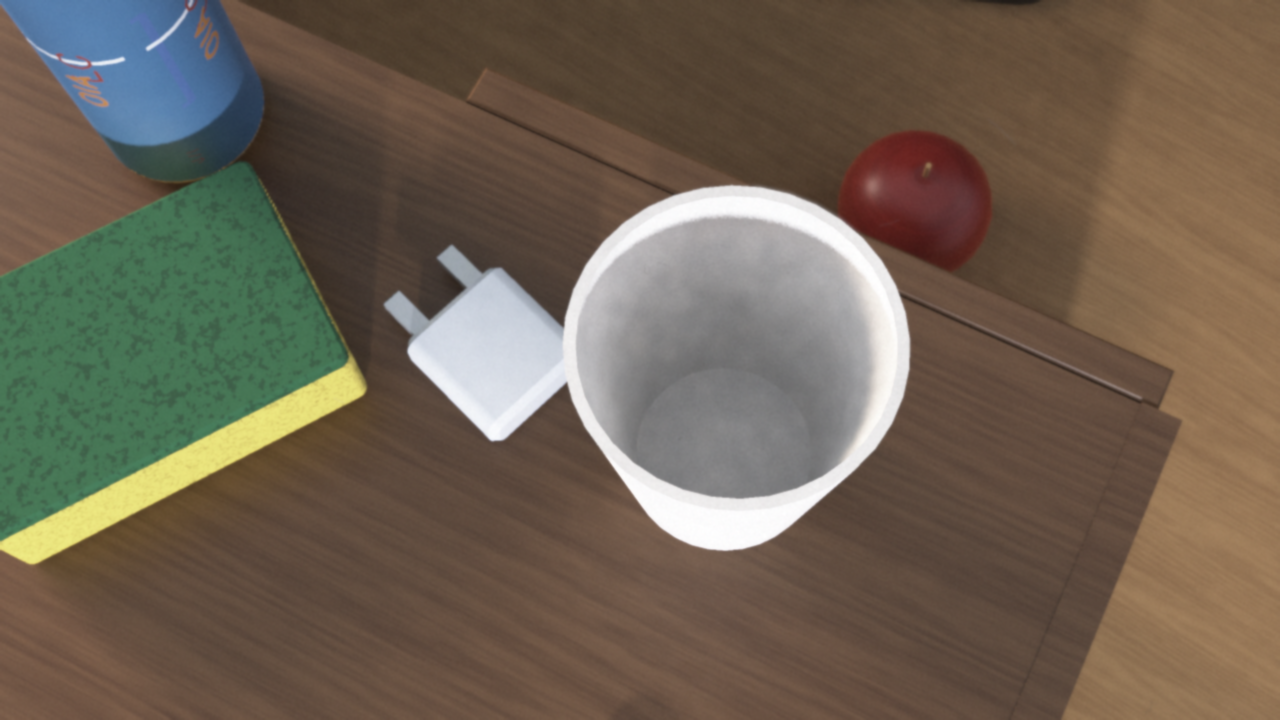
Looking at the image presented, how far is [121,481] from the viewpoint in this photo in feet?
1.427

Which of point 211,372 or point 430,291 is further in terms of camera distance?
point 430,291

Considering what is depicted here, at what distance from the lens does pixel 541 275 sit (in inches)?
18.98

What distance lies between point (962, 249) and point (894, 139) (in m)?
0.061

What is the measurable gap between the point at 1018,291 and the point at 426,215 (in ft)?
1.206

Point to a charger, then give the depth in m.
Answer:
(486, 347), 0.459 m

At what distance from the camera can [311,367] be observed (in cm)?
43.7

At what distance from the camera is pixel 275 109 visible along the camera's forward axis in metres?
0.504

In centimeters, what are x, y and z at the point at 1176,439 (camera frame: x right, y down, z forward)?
(25.5, 3.8, 72.7)

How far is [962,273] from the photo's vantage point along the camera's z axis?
758mm

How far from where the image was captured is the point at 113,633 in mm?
447

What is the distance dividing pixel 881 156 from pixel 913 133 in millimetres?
22

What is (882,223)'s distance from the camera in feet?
2.314

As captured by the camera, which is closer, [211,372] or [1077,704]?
[211,372]

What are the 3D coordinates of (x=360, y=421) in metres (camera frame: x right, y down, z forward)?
(-0.086, 0.019, 0.467)

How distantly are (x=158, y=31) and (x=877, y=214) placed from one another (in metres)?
0.376

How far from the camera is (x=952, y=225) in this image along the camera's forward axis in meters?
0.702
